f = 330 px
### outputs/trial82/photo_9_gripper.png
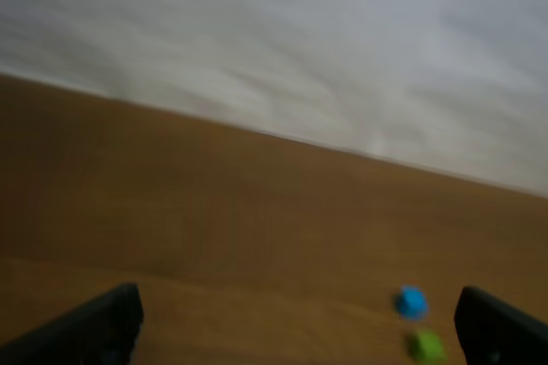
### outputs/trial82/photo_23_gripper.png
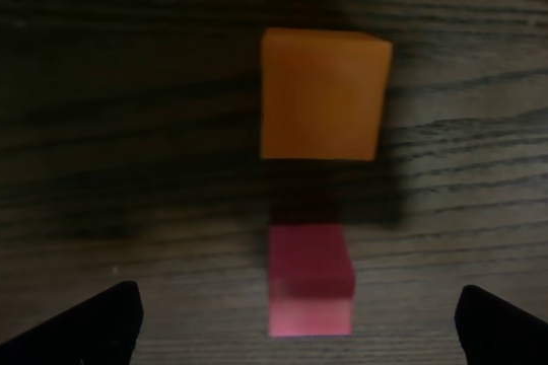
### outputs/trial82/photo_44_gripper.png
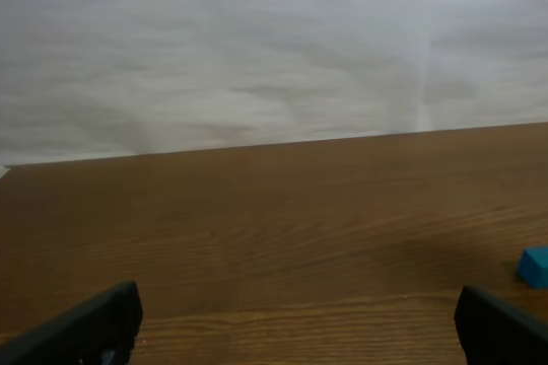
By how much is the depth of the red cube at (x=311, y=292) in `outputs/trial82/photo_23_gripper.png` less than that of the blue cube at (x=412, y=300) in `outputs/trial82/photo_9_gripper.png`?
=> 0.328 m
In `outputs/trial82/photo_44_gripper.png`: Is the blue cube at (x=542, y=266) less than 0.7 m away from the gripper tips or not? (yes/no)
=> yes
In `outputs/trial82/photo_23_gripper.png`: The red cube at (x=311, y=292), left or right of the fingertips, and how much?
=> right: 0.005 m
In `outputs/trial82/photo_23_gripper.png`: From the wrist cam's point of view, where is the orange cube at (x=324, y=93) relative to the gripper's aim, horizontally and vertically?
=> right: 0.006 m and up: 0.061 m
